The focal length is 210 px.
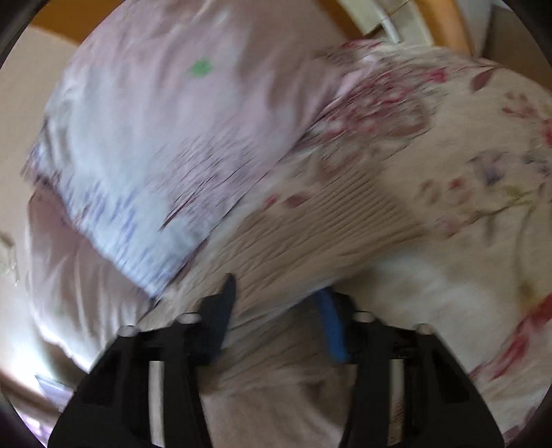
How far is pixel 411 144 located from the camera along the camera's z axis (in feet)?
0.456

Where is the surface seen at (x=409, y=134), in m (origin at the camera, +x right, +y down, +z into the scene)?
(0.114, -0.076, 0.143)

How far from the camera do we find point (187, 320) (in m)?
0.078

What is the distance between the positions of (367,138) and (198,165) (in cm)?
17.5

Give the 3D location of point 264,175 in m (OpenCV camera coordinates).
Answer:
(-0.013, -0.059, 0.252)

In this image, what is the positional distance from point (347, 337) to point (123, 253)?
34.2 cm

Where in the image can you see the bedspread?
[466, 155]

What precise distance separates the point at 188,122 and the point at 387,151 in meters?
0.196

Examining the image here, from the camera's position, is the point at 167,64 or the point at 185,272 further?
the point at 185,272

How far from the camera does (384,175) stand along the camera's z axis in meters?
0.146

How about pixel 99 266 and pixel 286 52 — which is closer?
pixel 286 52

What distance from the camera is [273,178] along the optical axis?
24.2 centimetres

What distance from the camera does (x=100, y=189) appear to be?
0.743 feet

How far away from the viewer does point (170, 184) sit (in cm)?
22.2

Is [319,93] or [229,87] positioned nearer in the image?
[229,87]

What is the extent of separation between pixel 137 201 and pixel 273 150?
182 mm

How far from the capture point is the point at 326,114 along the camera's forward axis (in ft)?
0.711

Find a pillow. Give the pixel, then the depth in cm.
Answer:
(155,138), 19.7 cm

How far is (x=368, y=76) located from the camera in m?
0.193
